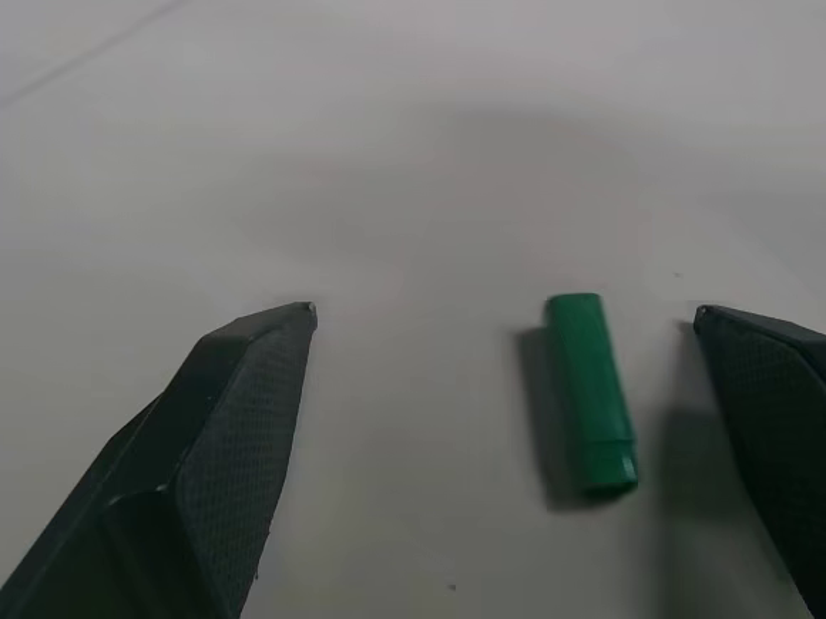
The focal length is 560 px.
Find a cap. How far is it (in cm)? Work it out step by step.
Pixel: (590, 390)
Edges: (570, 294), (611, 497)
Size in pixels = sqrt((611 - 570)**2 + (497 - 294)**2) = 207 px
Physical size ~ 3.4 cm
Distance = focal length * physical size / size in pixels = 560 * 3.4 / 207 = 9.2 cm
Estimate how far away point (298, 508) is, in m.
0.086
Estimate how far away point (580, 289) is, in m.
0.110
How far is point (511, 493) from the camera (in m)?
0.088
